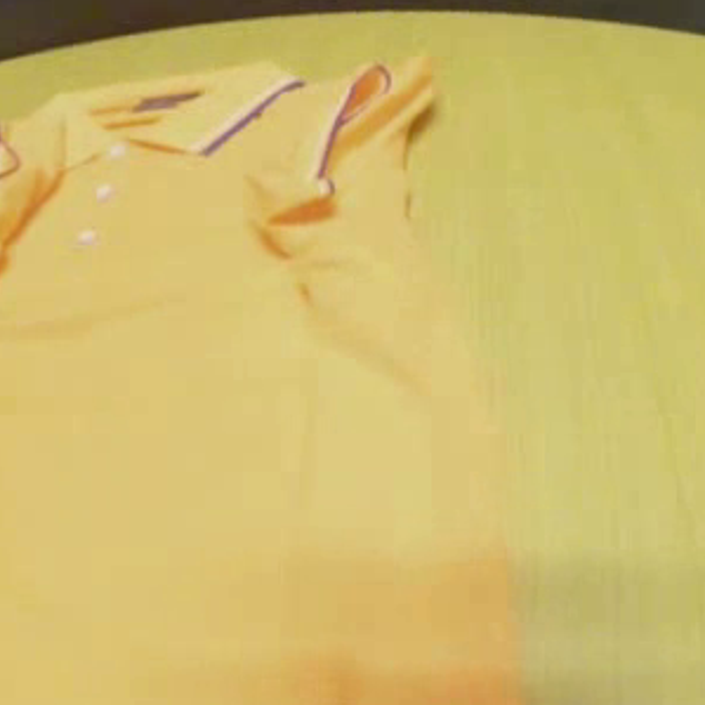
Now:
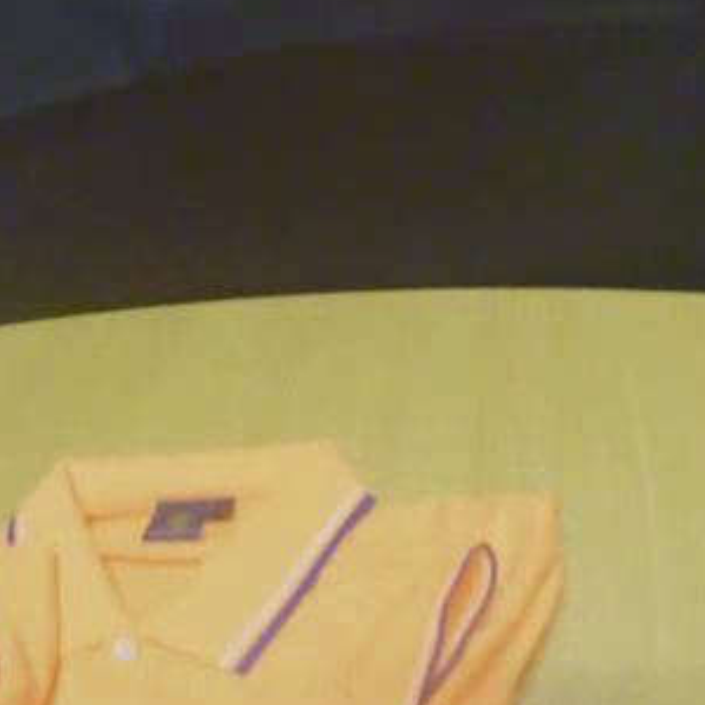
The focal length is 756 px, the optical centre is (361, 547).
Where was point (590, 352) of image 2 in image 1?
[466, 38]
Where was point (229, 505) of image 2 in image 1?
[195, 94]
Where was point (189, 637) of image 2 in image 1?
[167, 139]
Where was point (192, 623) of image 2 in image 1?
[168, 135]
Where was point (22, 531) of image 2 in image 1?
[37, 117]
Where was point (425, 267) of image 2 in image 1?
out of view
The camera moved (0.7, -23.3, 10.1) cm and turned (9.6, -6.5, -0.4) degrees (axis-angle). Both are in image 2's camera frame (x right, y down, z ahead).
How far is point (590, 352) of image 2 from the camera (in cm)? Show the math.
Same point in image 1: (466, 38)
Lens distortion: too large to triangulate
Depth ≈ 40.5 cm
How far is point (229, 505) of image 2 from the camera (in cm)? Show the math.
Same point in image 1: (195, 94)
Lens distortion: too large to triangulate
Depth ≈ 35.3 cm
